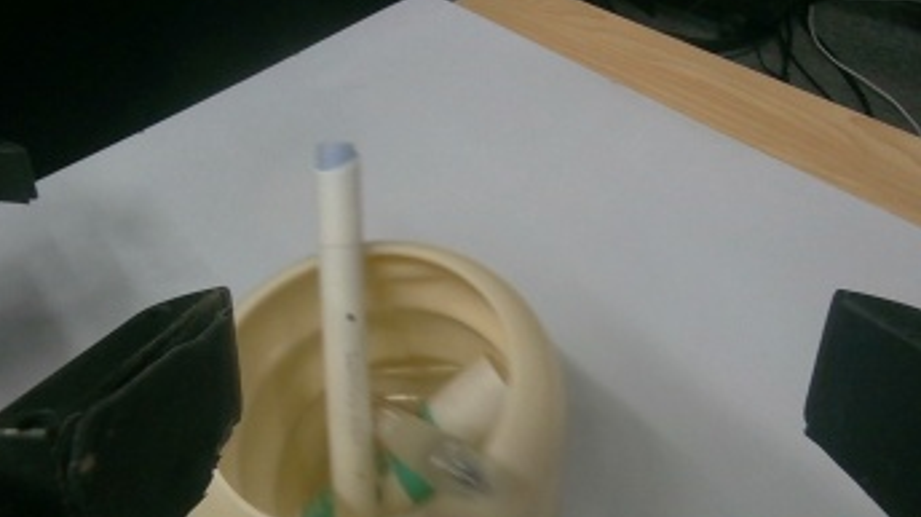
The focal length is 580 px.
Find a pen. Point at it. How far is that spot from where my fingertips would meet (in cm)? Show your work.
Where the fingertips would meet: at (508, 312), depth ~ 11.2 cm
Pen: at (344, 346), depth ~ 16.1 cm
Forward = object depth - fingertip depth = 16.1 - 11.2 = 4.9 cm
Right of the fingertips ~ -4.2 cm
Down from the fingertips ~ 1.2 cm
Distance = sqrt(forward**2 + right**2 + down**2) = sqrt(4.9**2 + (-4.2)**2 + 1.2**2) = 6.6 cm
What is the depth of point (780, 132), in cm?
36.1
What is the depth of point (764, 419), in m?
0.229
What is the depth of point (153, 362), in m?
0.066
